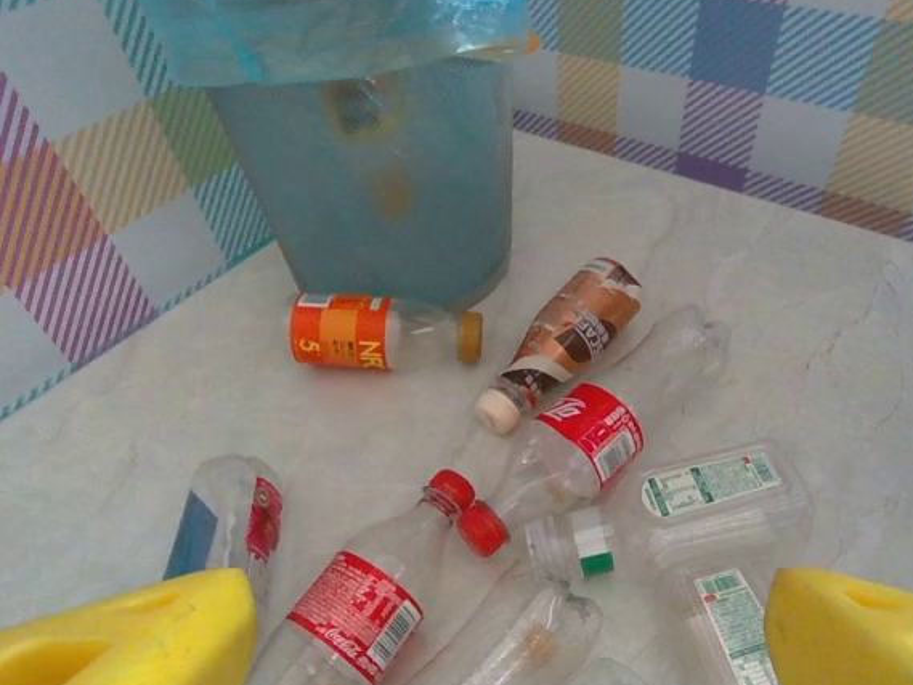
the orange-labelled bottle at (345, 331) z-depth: 486 mm
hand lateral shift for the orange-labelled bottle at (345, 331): 122 mm left
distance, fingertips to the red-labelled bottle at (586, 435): 306 mm
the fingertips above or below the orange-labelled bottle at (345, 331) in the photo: below
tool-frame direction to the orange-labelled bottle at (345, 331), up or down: down
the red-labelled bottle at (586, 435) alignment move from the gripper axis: 51 mm right and 141 mm down
